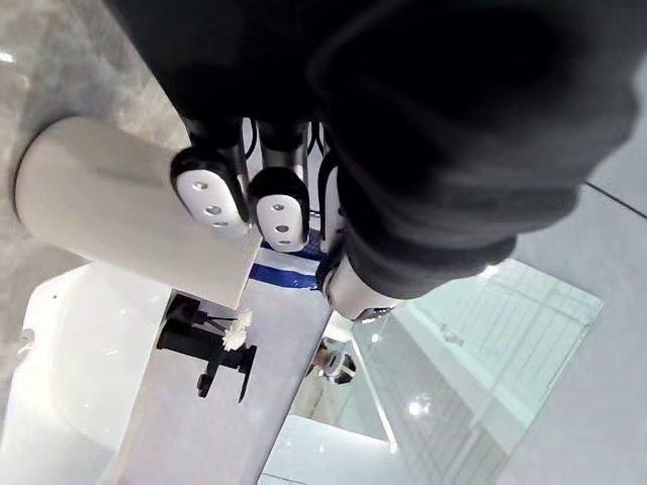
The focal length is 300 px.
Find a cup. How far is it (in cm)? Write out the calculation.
Position in the image: (111, 212)
Endpoints: (118, 266), (161, 146)
Size in pixels = √((161 − 118)² + (266 − 146)²) = 127 px
Physical size ≈ 6.7 cm
Distance = focal length × physical size ÷ size in pixels = 300 × 6.7 ÷ 127 = 15.8 cm
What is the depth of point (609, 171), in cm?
64.6
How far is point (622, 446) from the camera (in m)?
0.895
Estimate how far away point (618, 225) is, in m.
0.693
